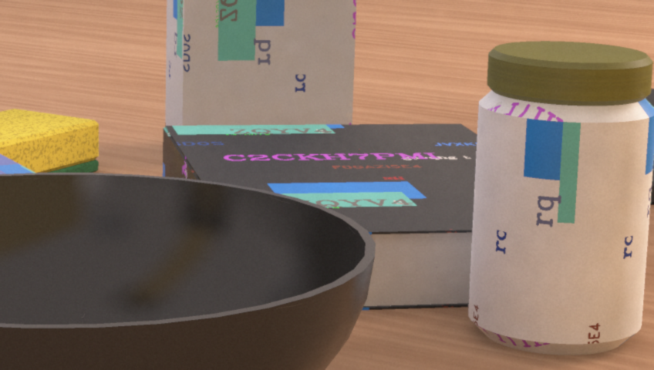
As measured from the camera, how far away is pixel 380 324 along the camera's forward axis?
2.196 ft

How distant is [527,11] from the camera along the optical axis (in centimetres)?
167.5

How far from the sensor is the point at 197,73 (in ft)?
3.04

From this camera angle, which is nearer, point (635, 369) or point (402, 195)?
point (635, 369)

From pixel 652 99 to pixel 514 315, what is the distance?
0.52 meters

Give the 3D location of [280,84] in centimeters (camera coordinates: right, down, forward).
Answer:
(-2.4, -5.2, 93.7)

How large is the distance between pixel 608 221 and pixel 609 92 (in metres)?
0.04

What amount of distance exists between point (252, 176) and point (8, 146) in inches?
5.67

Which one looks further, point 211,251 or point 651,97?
point 651,97

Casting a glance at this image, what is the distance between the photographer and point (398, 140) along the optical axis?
863 millimetres

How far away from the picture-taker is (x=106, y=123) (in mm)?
1050

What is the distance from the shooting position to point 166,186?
0.62 meters

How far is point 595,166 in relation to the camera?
62.0 centimetres

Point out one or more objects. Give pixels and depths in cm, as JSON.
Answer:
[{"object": "jar", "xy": [562, 196], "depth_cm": 62.2}]

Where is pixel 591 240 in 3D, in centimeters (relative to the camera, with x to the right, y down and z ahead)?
(9.2, 1.9, 62.5)

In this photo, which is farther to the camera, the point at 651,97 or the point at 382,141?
the point at 651,97

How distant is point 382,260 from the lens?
68.7cm

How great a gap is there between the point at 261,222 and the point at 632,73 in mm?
139
